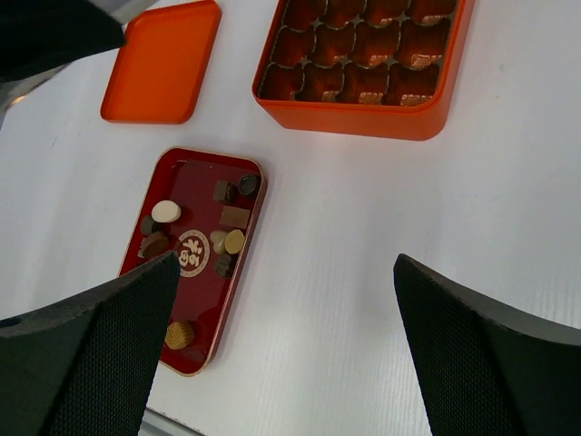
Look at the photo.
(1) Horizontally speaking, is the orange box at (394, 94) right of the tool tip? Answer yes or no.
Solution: yes
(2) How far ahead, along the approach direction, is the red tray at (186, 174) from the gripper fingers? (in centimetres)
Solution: The red tray at (186, 174): 24.6 cm.
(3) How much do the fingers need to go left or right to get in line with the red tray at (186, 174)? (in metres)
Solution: 0.131 m to the left.
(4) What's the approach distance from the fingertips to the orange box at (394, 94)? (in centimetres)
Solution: 21.0 cm more.
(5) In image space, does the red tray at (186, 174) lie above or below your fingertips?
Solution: The red tray at (186, 174) appears above the fingertips in the picture.
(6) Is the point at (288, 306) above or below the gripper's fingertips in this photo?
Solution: The point at (288, 306) appears below the gripper's fingertips in the photo.
